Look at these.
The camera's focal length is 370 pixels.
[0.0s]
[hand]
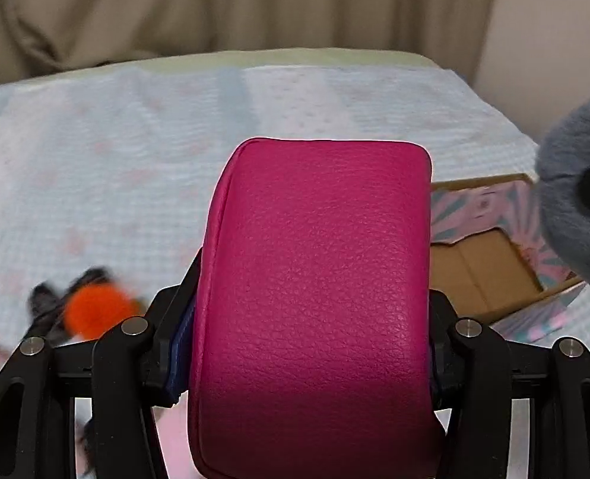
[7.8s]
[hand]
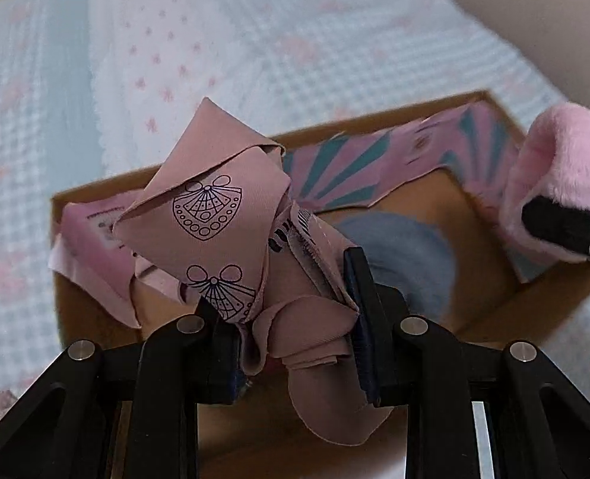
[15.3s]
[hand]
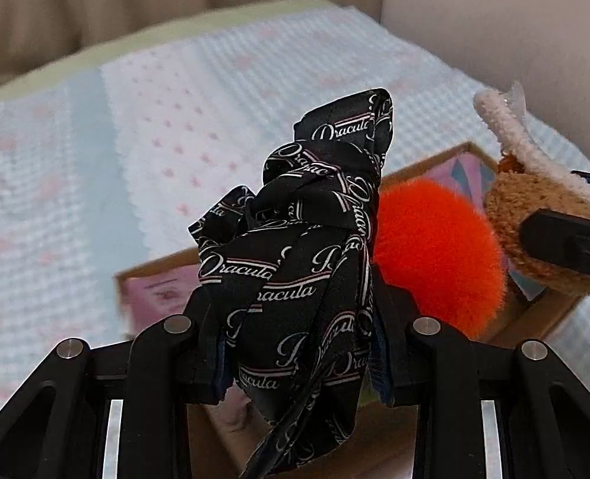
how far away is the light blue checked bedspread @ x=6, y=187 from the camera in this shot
It's 15.4 inches away.
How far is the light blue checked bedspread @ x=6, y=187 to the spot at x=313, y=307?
It comes to 20.1 inches.
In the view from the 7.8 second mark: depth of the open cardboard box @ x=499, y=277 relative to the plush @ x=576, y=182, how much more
Close to 6.6 inches.
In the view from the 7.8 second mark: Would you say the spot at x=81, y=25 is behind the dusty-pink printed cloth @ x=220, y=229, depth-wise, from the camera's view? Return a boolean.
true
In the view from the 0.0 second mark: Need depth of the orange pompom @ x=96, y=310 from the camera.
Its depth is about 12.1 inches.
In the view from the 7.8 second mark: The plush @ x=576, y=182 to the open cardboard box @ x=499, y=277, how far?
The distance is about 7.4 inches.
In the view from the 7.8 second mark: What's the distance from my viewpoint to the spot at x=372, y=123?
8.7 inches, roughly.
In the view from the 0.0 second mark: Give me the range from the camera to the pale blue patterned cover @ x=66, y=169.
That's 19.9 inches.
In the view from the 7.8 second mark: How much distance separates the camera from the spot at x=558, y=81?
Maybe 20.1 inches.
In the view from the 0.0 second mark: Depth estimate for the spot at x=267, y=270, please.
3.3 inches or so.
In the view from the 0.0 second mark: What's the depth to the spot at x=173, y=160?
The depth is 21.3 inches.
